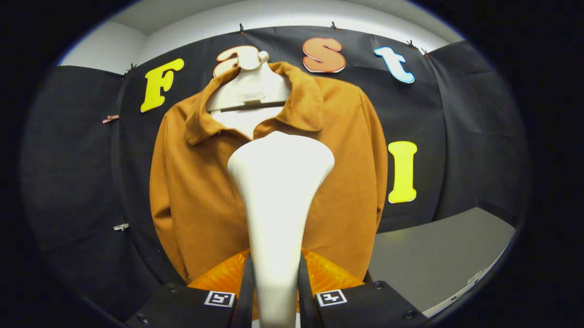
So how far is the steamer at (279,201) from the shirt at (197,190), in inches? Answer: 7.8 inches
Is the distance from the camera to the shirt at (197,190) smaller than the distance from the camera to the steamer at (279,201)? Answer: No
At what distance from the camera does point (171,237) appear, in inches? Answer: 9.6 inches
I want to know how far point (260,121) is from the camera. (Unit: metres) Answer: 0.254 metres
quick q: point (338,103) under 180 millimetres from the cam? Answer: No
